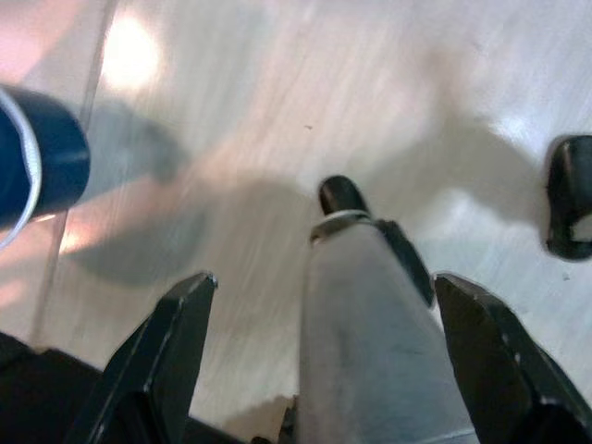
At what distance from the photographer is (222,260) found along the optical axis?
689 mm

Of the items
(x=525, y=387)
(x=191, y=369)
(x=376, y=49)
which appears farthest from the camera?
(x=376, y=49)

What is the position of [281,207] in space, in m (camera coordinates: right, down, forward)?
(-0.031, -0.024, 0.658)

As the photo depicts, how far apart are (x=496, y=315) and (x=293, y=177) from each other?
573 mm

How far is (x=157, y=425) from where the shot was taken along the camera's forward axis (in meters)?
0.071

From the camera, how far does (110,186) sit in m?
0.684

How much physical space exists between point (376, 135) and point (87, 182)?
53.4 centimetres

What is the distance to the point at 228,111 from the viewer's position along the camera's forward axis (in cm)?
63.6

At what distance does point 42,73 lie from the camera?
676mm

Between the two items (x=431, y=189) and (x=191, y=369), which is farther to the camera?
(x=431, y=189)

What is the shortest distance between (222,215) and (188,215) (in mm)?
64

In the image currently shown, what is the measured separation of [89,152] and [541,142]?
774mm

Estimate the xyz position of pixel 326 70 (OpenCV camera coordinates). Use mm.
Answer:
(44, -241, 601)

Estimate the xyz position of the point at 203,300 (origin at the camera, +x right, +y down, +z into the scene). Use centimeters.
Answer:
(-2.6, 2.1, 10.1)

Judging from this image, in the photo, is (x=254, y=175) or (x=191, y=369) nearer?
(x=191, y=369)

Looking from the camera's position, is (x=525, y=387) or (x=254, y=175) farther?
(x=254, y=175)

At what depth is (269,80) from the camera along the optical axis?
61.8cm

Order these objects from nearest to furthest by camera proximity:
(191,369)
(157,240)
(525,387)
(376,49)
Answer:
(525,387) < (191,369) < (376,49) < (157,240)

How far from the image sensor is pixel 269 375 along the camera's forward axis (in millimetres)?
731

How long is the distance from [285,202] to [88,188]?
374mm

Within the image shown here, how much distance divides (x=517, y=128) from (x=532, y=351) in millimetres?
619

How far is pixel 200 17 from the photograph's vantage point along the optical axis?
0.613 metres

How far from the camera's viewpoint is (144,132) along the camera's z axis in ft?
2.170
